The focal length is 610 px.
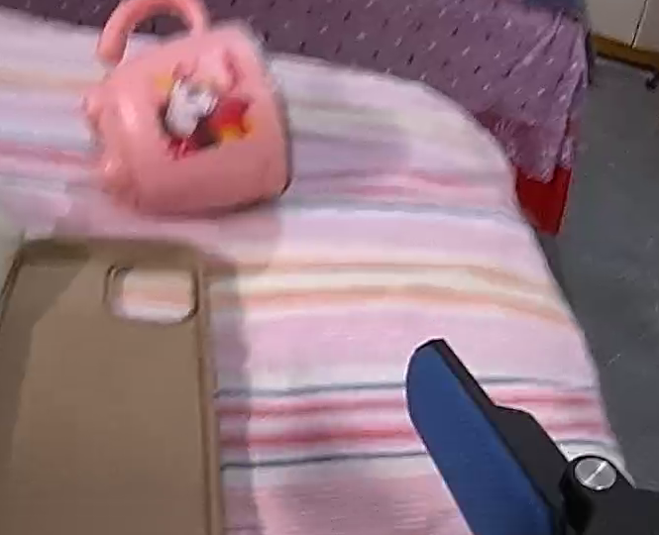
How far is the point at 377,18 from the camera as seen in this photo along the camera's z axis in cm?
76.0

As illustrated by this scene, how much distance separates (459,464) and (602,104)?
2.105 meters

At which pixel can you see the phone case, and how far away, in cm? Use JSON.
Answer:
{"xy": [93, 440], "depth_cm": 17.1}

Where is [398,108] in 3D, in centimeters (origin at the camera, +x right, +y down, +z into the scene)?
(4.3, -9.2, 35.4)

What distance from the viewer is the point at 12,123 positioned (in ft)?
0.879

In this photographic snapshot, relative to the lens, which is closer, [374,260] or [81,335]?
[81,335]

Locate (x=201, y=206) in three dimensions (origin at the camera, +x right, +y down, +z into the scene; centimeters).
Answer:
(-5.2, -2.5, 24.5)

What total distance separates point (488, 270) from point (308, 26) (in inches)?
23.22

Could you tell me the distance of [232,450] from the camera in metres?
0.184

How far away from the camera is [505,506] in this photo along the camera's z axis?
0.086m

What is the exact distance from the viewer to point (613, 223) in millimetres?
1342

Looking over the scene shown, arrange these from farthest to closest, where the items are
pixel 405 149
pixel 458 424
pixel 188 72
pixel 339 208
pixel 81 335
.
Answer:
1. pixel 405 149
2. pixel 339 208
3. pixel 188 72
4. pixel 81 335
5. pixel 458 424

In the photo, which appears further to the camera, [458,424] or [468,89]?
[468,89]

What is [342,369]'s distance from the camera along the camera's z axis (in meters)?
0.213

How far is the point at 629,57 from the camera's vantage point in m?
2.318

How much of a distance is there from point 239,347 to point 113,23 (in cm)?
15.2

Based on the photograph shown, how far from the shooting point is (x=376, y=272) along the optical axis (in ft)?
0.822
